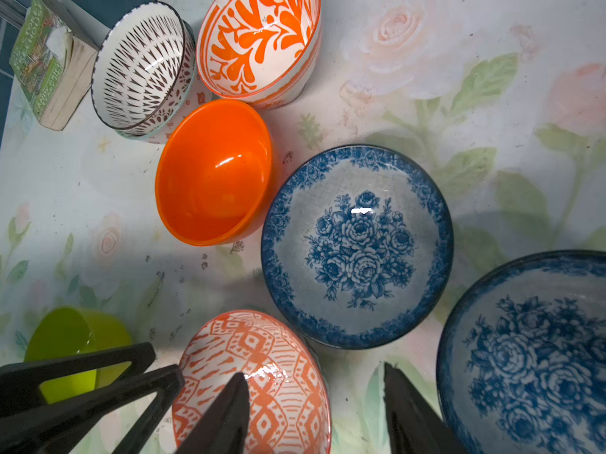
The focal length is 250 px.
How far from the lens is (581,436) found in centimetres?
13.0

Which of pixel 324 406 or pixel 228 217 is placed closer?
pixel 324 406

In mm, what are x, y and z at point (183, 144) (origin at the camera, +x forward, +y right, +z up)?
(227, -103, 67)

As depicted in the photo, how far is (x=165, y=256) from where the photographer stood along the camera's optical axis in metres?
0.286

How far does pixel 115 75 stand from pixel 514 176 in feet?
1.218

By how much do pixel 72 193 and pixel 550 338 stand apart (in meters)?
0.535

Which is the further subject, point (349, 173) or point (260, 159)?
point (260, 159)

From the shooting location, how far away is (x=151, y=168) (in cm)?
31.9

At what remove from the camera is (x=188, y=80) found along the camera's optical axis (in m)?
0.229

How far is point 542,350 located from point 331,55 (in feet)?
0.886

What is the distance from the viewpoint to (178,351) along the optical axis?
0.840ft

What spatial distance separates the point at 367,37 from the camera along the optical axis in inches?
9.38

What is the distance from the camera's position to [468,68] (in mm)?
200

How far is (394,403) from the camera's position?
77mm

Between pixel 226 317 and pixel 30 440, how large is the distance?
96 mm

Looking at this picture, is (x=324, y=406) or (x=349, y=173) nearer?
(x=324, y=406)

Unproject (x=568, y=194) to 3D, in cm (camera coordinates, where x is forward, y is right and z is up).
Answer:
(16.3, 17.4, 2.0)
